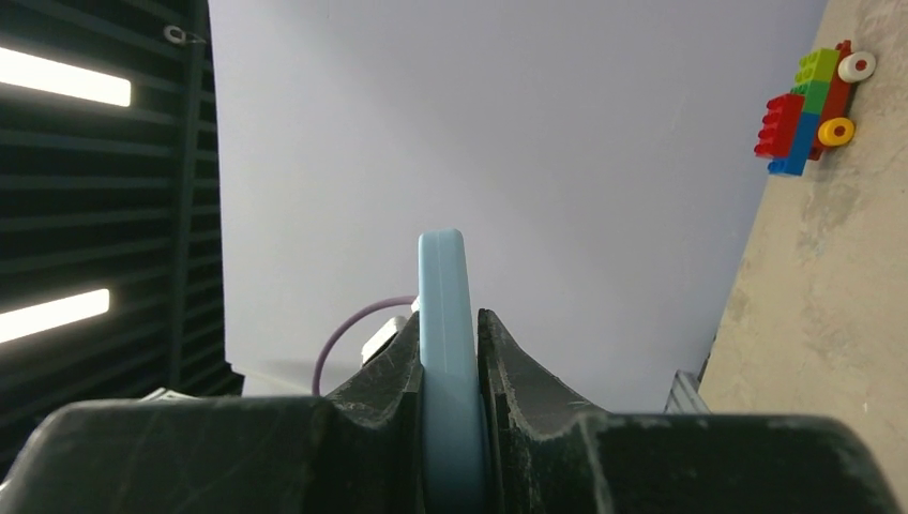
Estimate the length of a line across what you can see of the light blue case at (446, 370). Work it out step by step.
Actual size ≈ 1.1 cm
Endpoints: (424, 371), (477, 370)
Size in the image = √((477 − 424)² + (371 − 370)²) = 53 px
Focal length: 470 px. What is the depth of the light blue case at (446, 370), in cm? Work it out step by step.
Depth = focal length × actual size ÷ size in the image = 470 × 1.1 ÷ 53 = 9.8 cm
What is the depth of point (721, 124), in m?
0.651
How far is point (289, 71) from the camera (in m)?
0.789
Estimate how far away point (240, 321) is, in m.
1.016
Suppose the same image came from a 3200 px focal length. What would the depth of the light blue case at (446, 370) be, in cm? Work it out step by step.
Depth = focal length × actual size ÷ size in the image = 3200 × 1.1 ÷ 53 = 66.4 cm
